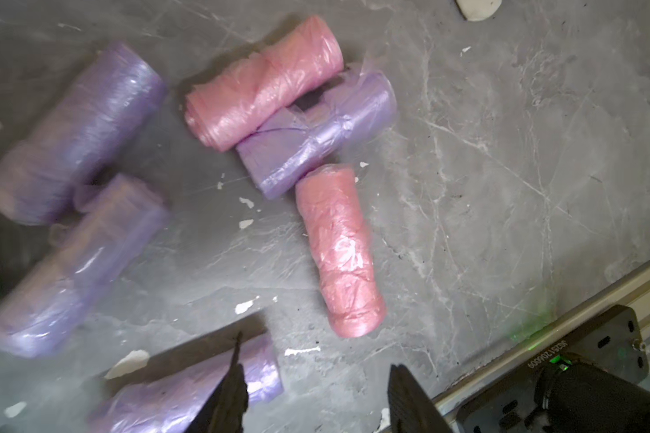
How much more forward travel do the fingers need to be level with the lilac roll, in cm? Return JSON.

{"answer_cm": 12.2}

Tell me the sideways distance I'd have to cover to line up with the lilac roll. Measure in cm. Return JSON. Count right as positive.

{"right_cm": 0.3}

